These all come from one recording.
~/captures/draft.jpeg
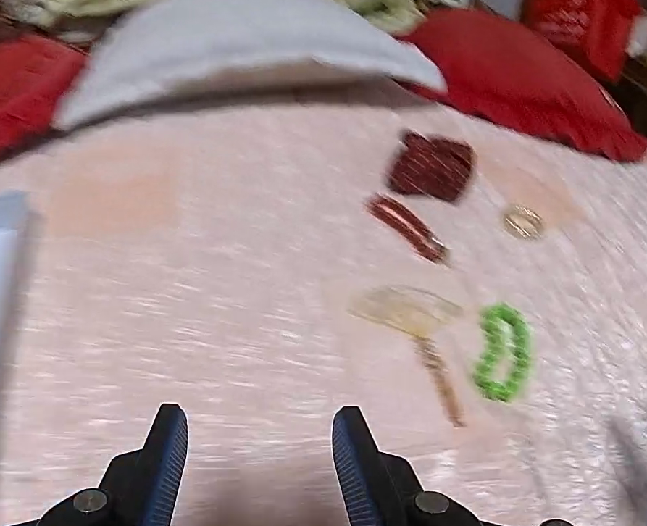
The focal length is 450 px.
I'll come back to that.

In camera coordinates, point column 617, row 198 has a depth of 430 mm.
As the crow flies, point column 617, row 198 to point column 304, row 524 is 473 mm.
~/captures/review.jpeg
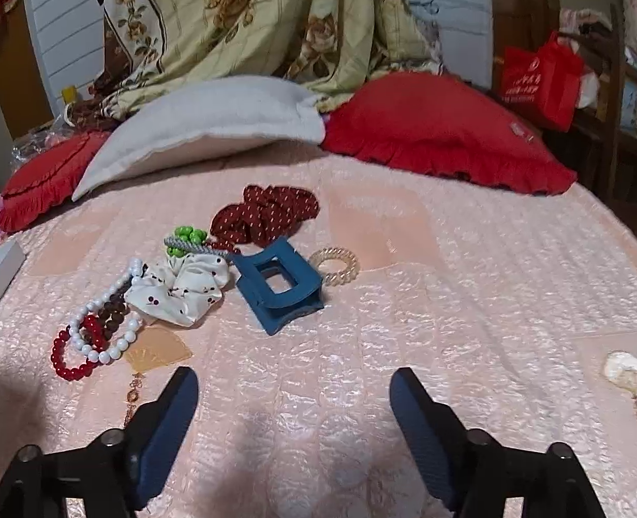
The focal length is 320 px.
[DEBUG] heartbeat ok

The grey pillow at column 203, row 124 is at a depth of 387 mm.
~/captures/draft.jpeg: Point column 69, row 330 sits 240 mm from the camera.
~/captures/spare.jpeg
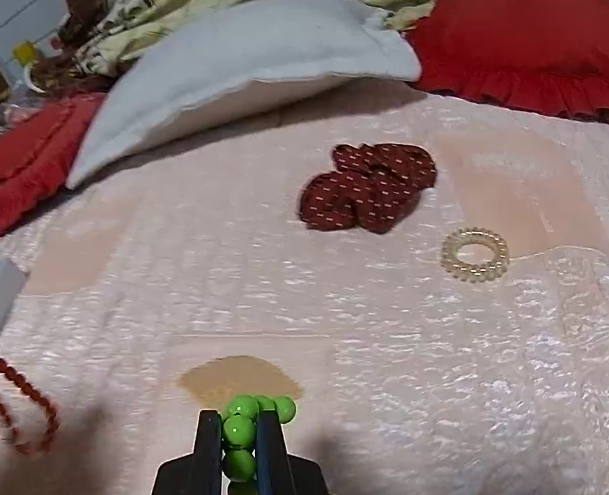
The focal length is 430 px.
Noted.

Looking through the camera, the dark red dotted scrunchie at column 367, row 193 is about 273 mm away.
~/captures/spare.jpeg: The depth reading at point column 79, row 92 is 814 mm.
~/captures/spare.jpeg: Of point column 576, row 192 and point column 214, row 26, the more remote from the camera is point column 214, row 26.
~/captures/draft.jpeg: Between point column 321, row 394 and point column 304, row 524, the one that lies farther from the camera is point column 321, row 394.
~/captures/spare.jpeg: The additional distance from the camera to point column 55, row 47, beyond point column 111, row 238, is 642 mm.
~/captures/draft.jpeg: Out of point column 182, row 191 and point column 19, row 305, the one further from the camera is point column 182, row 191.
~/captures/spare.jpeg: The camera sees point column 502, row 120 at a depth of 349 mm.
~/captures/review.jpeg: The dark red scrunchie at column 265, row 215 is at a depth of 283 mm.
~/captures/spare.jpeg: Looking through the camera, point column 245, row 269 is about 291 mm away.
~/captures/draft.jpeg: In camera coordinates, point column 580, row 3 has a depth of 947 mm.
